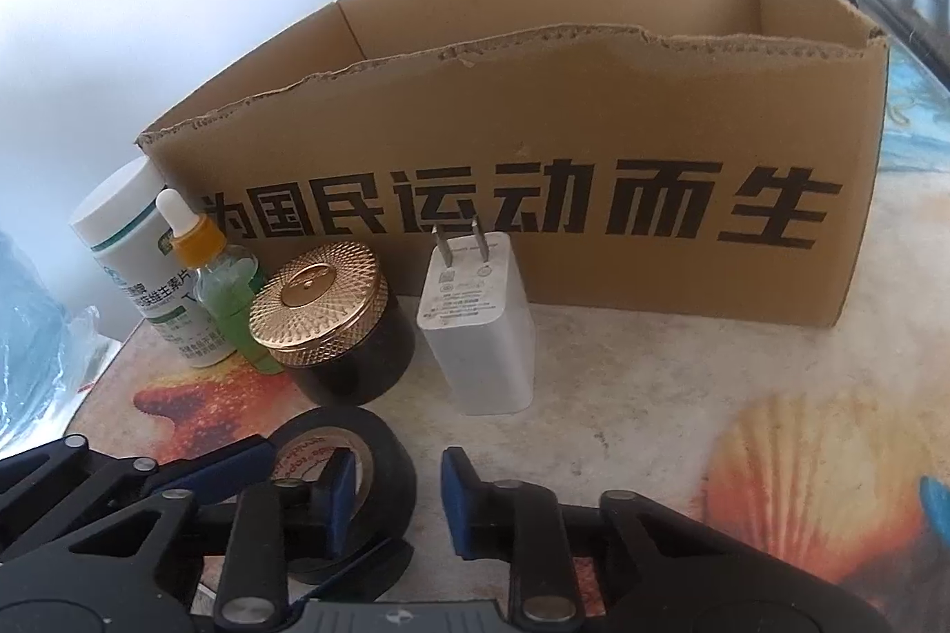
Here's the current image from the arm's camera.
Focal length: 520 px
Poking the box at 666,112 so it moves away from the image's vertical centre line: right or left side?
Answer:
Left.
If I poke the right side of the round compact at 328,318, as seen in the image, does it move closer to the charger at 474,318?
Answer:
No.
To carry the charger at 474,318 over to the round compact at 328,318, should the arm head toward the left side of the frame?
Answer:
Yes.
